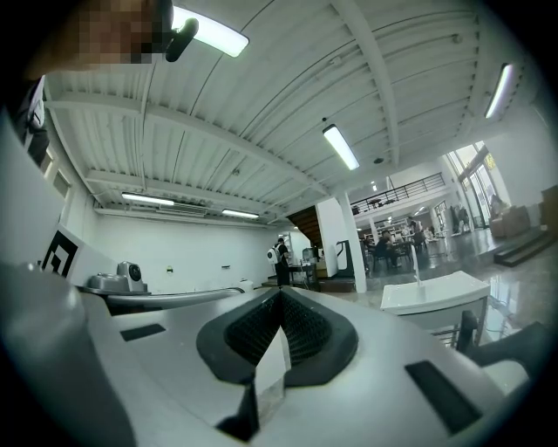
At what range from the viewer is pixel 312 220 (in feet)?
15.49

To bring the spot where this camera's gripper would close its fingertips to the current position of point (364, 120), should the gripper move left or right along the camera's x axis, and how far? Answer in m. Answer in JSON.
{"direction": "right", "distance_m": 1.267}

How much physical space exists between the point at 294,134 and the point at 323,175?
4.777 ft

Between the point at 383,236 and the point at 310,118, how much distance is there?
3515 millimetres

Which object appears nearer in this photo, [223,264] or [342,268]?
[342,268]

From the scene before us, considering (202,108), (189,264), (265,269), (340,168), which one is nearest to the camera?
(202,108)

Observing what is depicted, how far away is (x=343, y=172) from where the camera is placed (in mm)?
2816

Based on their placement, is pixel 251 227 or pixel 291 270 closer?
pixel 291 270

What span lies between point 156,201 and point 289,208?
3741mm

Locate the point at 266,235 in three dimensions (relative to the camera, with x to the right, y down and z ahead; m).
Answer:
(-0.535, 0.528, 5.490)

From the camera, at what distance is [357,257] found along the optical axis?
2.84m

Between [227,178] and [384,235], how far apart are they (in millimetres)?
4250

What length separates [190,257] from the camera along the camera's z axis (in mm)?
3402

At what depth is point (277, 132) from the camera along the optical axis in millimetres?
1661

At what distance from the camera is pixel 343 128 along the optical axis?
1633 mm

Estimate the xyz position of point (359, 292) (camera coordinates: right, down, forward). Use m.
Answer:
(1.869, 1.629, 2.574)

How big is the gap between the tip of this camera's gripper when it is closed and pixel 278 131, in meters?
2.04

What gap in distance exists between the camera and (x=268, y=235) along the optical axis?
556.3 centimetres

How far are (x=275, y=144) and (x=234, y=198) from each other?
6.144 feet

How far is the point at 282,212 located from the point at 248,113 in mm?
3437

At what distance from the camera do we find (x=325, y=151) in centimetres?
211.9

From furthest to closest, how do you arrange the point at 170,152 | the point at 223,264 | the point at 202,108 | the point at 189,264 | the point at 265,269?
the point at 265,269, the point at 223,264, the point at 189,264, the point at 170,152, the point at 202,108

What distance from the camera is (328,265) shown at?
136.49 inches

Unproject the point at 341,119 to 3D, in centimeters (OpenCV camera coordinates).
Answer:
(87.0, -144.8, 146.5)

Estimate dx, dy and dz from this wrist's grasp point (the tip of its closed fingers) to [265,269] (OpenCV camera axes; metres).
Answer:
(-0.536, 1.807, 4.972)

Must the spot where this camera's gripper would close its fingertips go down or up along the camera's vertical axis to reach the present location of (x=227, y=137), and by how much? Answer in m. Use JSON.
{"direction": "up", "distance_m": 1.171}
